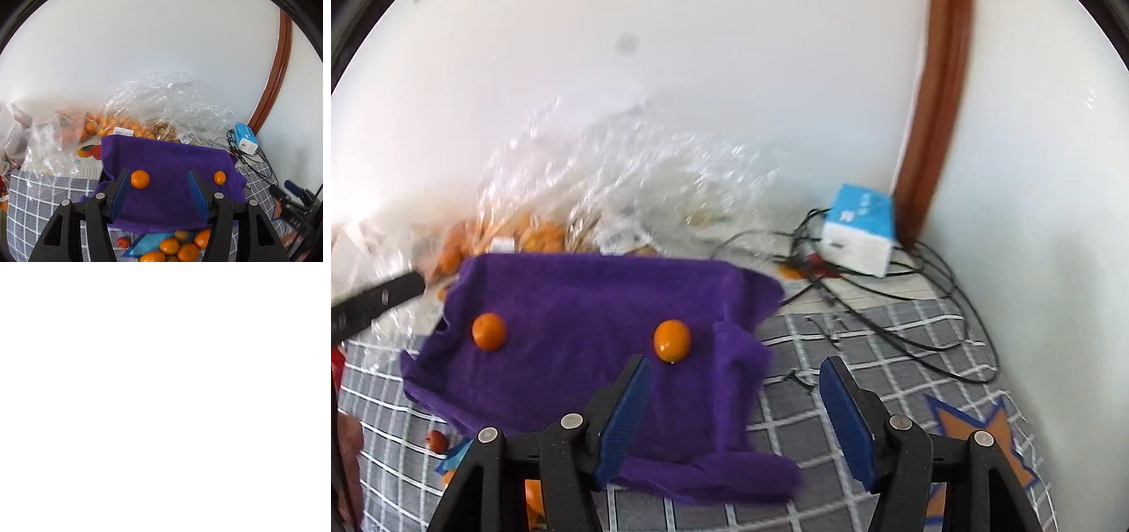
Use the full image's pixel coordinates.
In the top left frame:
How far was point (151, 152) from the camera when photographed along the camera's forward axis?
1.021ft

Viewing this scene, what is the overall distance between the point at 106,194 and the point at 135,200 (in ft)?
0.544

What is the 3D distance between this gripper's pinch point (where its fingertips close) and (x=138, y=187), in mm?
122

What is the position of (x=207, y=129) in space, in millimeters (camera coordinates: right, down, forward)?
(169, -38, 411)

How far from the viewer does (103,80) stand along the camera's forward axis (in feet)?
1.029

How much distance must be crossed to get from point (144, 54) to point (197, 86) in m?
0.202

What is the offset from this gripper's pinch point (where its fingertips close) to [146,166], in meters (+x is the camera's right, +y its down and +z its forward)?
(-0.030, 0.029, 0.156)

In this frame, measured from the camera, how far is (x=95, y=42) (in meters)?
0.233

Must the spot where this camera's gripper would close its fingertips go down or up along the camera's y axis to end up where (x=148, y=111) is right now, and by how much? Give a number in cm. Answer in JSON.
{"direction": "up", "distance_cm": 11.8}

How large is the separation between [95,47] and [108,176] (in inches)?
13.48

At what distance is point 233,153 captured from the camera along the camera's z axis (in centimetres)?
40.8

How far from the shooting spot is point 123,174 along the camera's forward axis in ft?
0.328

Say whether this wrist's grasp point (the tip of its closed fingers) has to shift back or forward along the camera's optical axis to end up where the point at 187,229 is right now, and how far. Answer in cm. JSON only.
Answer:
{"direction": "forward", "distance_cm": 4.3}

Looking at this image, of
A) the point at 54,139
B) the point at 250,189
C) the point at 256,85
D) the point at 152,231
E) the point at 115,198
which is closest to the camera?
the point at 115,198

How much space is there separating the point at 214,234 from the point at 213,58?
44.9 cm

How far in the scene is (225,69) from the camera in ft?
1.153

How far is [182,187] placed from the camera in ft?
0.862

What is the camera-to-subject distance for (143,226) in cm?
16.0

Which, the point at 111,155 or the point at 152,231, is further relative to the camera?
the point at 111,155

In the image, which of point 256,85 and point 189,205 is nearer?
point 189,205

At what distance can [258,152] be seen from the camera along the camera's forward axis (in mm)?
447

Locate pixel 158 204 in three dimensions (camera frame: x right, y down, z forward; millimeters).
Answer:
(-1, 129, 222)

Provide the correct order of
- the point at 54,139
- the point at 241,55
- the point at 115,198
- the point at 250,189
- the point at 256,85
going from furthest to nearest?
the point at 256,85, the point at 241,55, the point at 250,189, the point at 54,139, the point at 115,198

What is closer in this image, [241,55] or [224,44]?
[224,44]

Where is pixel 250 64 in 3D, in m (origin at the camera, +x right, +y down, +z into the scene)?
(0.370, -0.310, 0.335)

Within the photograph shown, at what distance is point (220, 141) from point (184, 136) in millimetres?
163

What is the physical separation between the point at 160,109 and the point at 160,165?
0.169m
